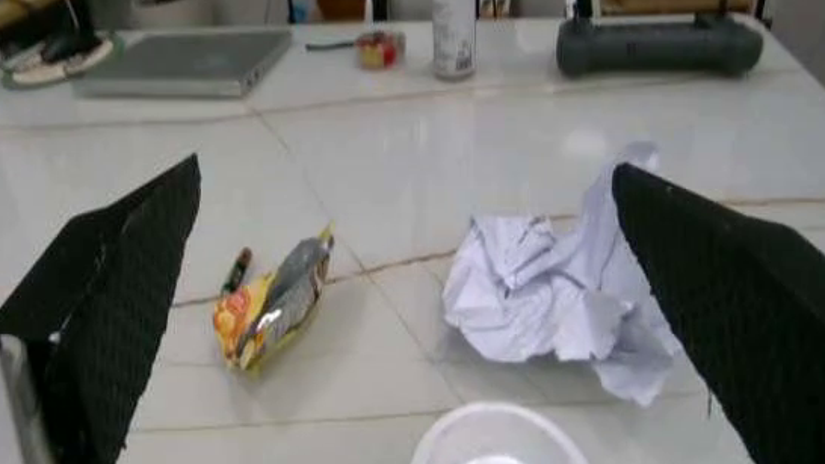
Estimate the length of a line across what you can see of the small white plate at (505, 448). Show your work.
True size ≈ 8.6 cm
Opposite edges: (416, 448), (577, 448)
Apparent size = 577 - 416 = 161 px
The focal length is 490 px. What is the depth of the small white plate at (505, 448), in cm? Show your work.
Depth = focal length * true size / apparent size = 490 * 8.6 / 161 = 26.2 cm
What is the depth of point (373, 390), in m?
0.320
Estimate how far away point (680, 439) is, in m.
0.271
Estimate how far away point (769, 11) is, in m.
1.702
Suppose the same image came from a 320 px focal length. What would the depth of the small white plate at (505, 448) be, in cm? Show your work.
Depth = focal length * true size / apparent size = 320 * 8.6 / 161 = 17.1 cm
